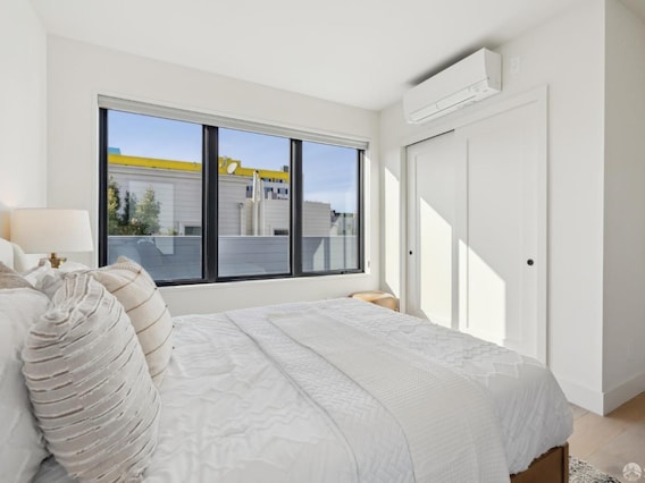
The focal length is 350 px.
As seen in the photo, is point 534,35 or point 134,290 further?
point 534,35

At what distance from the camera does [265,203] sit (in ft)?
12.2

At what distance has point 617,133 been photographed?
7.09 ft

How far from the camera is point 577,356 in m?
2.23

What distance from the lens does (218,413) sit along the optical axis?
0.96 meters

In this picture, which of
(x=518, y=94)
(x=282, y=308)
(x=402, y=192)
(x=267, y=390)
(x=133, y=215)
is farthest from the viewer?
(x=402, y=192)

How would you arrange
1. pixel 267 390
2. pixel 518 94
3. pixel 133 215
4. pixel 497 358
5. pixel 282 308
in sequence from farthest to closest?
pixel 133 215
pixel 518 94
pixel 282 308
pixel 497 358
pixel 267 390

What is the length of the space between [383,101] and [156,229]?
2690 millimetres

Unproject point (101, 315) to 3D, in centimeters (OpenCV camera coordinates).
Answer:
(-47, 16, 75)

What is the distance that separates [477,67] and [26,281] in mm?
2985

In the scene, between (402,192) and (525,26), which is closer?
(525,26)

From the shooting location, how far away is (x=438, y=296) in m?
3.47

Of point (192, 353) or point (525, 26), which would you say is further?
point (525, 26)

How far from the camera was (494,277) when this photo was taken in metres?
2.81

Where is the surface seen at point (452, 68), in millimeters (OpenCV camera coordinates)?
(1073, -1425, 2804)

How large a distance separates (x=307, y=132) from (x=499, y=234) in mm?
2172

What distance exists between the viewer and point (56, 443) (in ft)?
2.17

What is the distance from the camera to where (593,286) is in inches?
84.5

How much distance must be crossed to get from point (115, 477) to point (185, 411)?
0.29 meters

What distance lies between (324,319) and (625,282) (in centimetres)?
206

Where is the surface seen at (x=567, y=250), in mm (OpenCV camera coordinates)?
(1666, 58, 2285)

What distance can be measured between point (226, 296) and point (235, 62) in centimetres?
211

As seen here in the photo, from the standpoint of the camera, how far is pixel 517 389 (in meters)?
1.15
